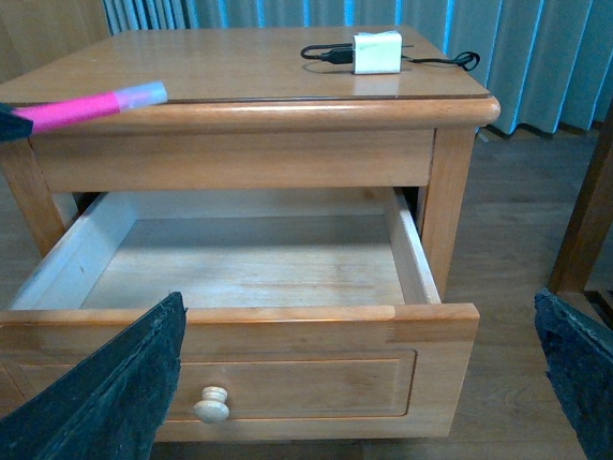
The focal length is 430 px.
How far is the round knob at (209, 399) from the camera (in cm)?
29.1
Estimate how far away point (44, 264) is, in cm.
38.2
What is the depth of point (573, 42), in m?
1.368
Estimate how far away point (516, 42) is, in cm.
141.0
